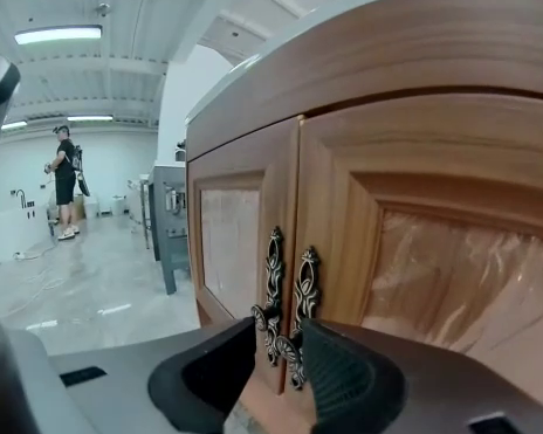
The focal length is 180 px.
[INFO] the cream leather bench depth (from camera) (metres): No cream leather bench visible.
[INFO] grey stand pixel: (x=164, y=227)
